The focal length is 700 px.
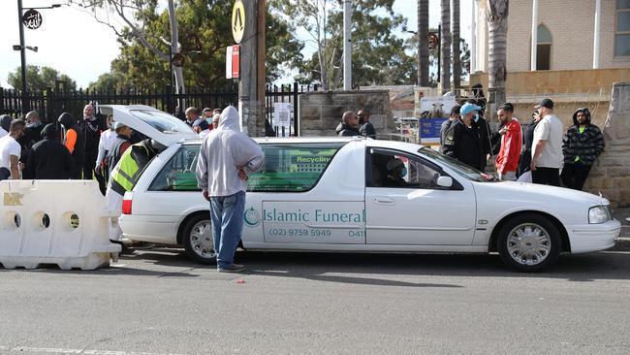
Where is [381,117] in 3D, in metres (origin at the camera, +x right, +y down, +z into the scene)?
(1.26, -1.13, 13.22)

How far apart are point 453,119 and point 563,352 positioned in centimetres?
576

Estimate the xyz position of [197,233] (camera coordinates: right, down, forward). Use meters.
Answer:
(-1.42, 0.67, 8.41)

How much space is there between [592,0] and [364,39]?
2605cm

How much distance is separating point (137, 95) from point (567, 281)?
1066 centimetres

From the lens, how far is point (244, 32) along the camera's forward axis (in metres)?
10.5

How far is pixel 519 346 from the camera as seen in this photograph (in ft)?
16.5

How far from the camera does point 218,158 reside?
302 inches

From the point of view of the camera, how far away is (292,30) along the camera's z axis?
4938 cm

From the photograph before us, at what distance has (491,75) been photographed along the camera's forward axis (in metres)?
14.0

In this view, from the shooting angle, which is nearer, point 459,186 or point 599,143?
point 459,186

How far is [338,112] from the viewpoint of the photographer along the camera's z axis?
43.6ft

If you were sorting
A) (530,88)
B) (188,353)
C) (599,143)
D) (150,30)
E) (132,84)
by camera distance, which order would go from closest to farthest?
(188,353)
(599,143)
(530,88)
(150,30)
(132,84)

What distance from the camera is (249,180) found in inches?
328

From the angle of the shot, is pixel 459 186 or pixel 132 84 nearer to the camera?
pixel 459 186

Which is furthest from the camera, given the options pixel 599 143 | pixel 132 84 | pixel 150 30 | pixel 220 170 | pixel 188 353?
pixel 132 84

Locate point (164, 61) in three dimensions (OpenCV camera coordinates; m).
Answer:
(-8.95, -6.88, 41.34)

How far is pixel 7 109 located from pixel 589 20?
2063cm

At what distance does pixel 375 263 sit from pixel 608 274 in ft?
8.51

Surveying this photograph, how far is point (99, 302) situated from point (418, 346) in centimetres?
313

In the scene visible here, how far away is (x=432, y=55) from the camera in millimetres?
69125

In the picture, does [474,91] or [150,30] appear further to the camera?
[150,30]

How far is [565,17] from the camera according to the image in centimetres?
2661
